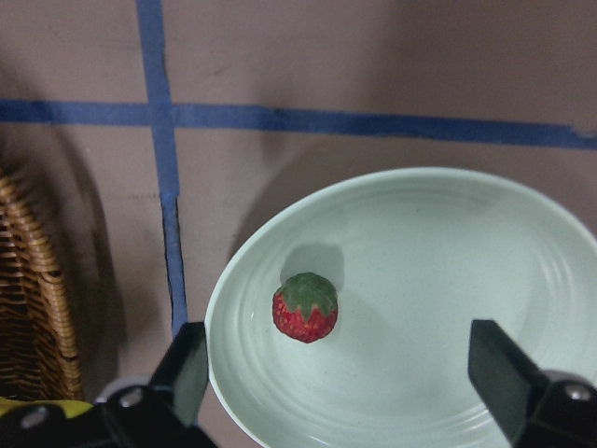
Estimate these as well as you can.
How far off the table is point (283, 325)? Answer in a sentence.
Point (283, 325) is 30 millimeters above the table.
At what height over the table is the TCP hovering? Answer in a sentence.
The fingertips are 59 millimeters off the table.
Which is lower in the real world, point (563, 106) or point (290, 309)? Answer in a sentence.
The one that's lower is point (563, 106).
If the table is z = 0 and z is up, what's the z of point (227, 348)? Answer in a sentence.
Relative to the table, the height of point (227, 348) is 18 millimeters.
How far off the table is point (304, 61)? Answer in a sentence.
Measured up from the table, point (304, 61) is at 0 millimeters.
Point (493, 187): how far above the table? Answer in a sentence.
Measured up from the table, point (493, 187) is at 20 millimeters.
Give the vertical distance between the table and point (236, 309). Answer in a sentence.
Measured up from the table, point (236, 309) is at 16 millimeters.
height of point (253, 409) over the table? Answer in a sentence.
Relative to the table, the height of point (253, 409) is 20 millimeters.
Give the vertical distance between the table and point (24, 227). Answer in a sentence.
Point (24, 227) is 35 millimeters above the table.
